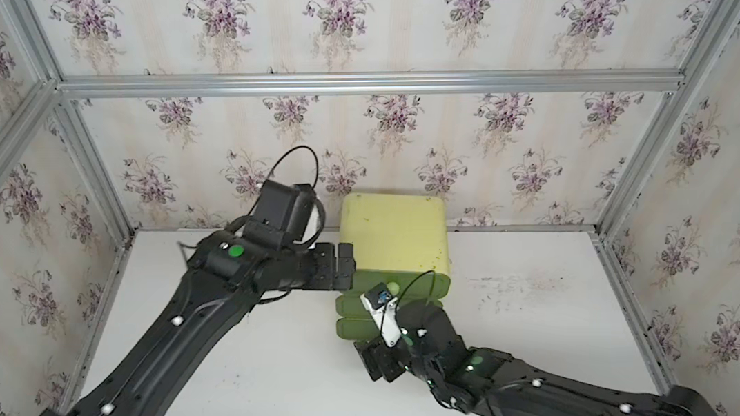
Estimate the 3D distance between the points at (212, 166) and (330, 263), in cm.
56.1
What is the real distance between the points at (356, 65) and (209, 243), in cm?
59.2
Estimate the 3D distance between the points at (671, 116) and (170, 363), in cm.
106.9
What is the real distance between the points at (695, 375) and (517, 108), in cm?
63.6
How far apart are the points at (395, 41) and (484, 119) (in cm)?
25.4
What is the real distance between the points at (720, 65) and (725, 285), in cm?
40.1
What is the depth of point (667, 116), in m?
1.022
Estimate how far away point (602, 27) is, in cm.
91.9
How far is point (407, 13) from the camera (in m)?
0.899
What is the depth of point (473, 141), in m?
1.101
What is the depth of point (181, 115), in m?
1.038
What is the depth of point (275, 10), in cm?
89.1
